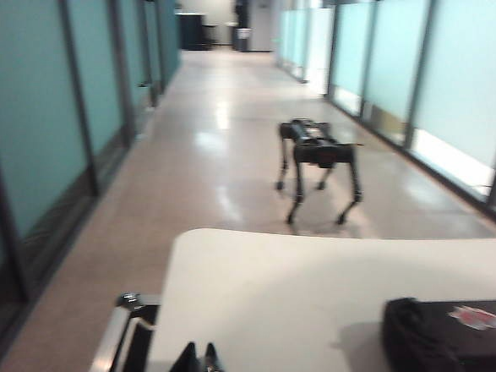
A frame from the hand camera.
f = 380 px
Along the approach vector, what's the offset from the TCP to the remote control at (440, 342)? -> 191 millimetres
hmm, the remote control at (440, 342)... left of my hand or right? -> right
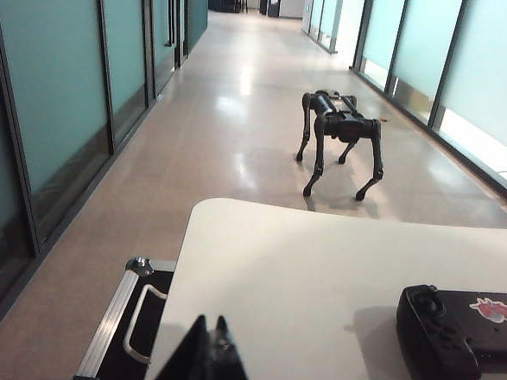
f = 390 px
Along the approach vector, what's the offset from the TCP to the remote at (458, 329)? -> 187 millimetres
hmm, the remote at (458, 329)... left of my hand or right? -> right
